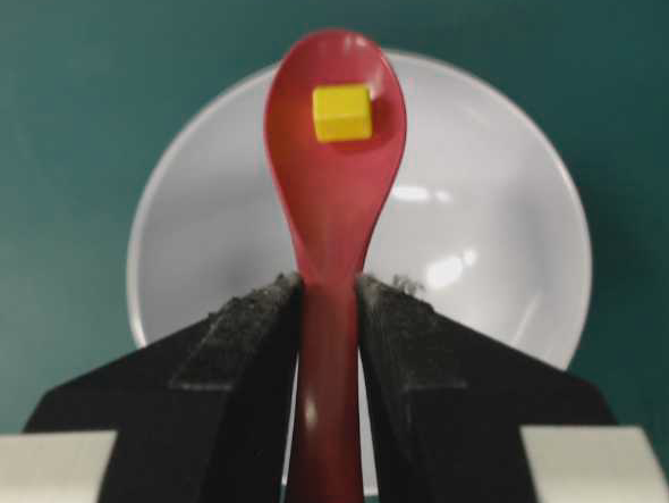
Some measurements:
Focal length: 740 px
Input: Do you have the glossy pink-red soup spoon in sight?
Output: yes
